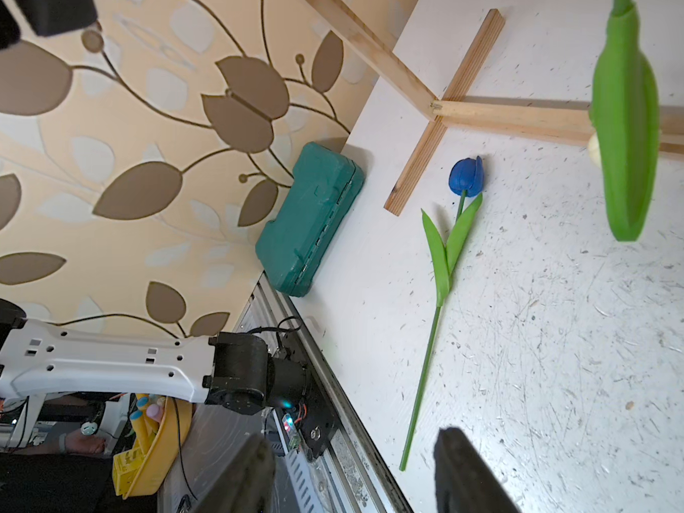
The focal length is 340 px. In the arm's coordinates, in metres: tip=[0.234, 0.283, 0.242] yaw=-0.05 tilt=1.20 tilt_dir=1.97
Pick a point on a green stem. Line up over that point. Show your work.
Green stem: at (421, 383)
Spot straight below the gripper: (606, 469)
Error right in the image ≈ -0.144 m
Error up in the image ≈ 0.075 m
Image right, in the arm's axes = (cos(yaw), sin(yaw)) = (cos(-0.05), sin(-0.05)) = (0.999, -0.050)
Image up, in the arm's axes = (-sin(yaw), cos(yaw)) = (0.050, 0.999)
Move = error right * image right + error up * image up = -0.144 * (0.999, -0.050) + 0.075 * (0.050, 0.999) = (-0.140, 0.082) m
Target = tip + move = (0.234, 0.283) + (-0.140, 0.082) = (0.094, 0.365) m
Length of the move = sqrt((-0.140)^2 + 0.082^2) = 0.162 m
Lined up to begin with (within 0.02 m)? 0.162 >= 0.02, so no
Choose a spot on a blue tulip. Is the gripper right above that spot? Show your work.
Blue tulip: at (466, 181)
Spot straight below the gripper: (606, 469)
Error right in the image ≈ -0.043 m
Error up in the image ≈ 0.255 m
Image right, in the arm's axes = (cos(yaw), sin(yaw)) = (cos(-0.05), sin(-0.05)) = (0.999, -0.050)
Image up, in the arm's axes = (-sin(yaw), cos(yaw)) = (0.050, 0.999)
Move = error right * image right + error up * image up = -0.043 * (0.999, -0.050) + 0.255 * (0.050, 0.999) = (-0.030, 0.257) m
Target = tip + move = (0.234, 0.283) + (-0.030, 0.257) = (0.204, 0.540) m
Length of the move = sqrt((-0.030)^2 + 0.257^2) = 0.259 m
Lined up (within 0.02 m)? 0.259 >= 0.02, so no
